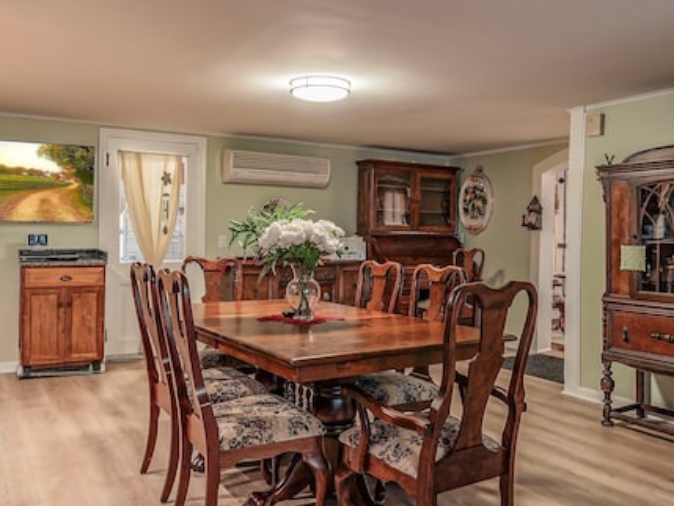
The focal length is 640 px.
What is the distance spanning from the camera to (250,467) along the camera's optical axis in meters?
3.20

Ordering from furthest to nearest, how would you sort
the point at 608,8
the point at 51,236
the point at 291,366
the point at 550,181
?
the point at 550,181
the point at 51,236
the point at 608,8
the point at 291,366

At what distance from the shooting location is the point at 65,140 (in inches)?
217

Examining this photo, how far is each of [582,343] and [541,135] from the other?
2245 mm

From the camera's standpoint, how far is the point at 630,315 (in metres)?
3.97

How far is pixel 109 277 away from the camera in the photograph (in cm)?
581

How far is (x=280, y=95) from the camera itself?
452 centimetres

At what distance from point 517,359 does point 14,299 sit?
4.56m

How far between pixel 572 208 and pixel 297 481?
10.3 feet

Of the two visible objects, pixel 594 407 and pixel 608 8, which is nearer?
pixel 608 8

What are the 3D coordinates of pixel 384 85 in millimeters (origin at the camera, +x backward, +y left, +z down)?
(-4197, -300, -1071)

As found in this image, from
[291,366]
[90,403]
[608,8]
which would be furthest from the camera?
[90,403]

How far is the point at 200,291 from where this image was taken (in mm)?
6185

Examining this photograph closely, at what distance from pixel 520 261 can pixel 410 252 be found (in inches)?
45.9

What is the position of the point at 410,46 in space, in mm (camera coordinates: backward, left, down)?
(-3358, -375, -1054)

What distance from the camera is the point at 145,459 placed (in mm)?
3111

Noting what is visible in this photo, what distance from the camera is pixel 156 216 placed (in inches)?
238

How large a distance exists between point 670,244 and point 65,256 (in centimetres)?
441

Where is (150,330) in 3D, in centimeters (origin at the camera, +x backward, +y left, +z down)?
(-289, 85, 35)

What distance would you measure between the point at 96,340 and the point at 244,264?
1.45 metres

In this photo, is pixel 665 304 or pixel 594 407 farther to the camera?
pixel 594 407

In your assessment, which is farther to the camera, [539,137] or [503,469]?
[539,137]

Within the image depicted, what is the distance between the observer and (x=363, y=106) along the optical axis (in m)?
4.86
